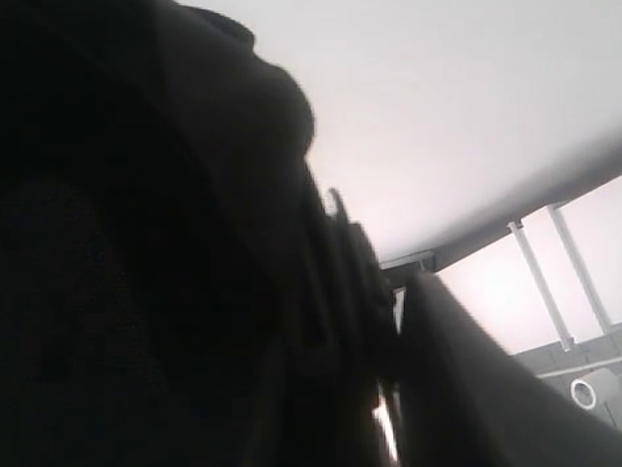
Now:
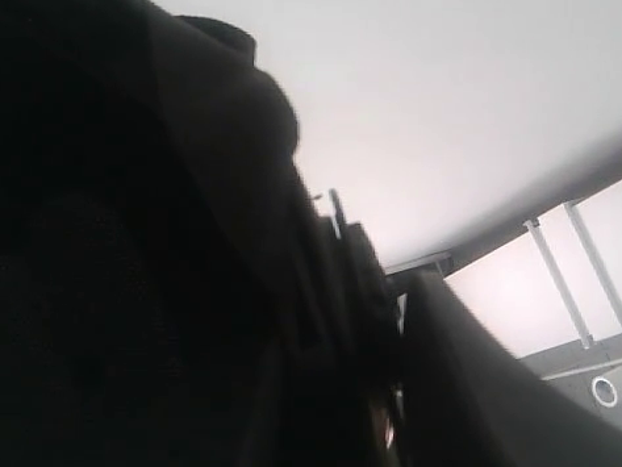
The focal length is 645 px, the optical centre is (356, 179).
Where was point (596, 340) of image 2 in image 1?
[576, 342]
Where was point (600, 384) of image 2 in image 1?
[579, 387]
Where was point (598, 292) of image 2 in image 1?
[580, 295]
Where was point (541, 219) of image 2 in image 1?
[524, 220]
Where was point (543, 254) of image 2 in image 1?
[526, 256]
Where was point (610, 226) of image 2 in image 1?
[594, 230]
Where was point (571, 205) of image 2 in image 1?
[554, 208]
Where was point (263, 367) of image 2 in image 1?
on the gripper
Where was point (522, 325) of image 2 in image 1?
[504, 326]
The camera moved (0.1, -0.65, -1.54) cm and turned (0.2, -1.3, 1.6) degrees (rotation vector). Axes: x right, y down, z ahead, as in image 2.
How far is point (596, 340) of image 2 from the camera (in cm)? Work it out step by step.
Match in image 1: (576, 342)
Lens distortion: small
Corrected for the turn = (576, 342) rotated by (-0.2, 1.3, -1.6) degrees = (597, 339)
Parallax in x = 597 - 596 = 1 px, too small to triangulate
Depth by eye: about 352.8 cm
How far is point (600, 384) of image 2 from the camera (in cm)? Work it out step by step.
Match in image 1: (579, 387)
Lens distortion: small
Corrected for the turn = (579, 387) rotated by (-0.2, 1.3, -1.6) degrees = (602, 385)
Parallax in x = 602 - 600 = 2 px, too small to triangulate
Depth by eye: about 330.1 cm
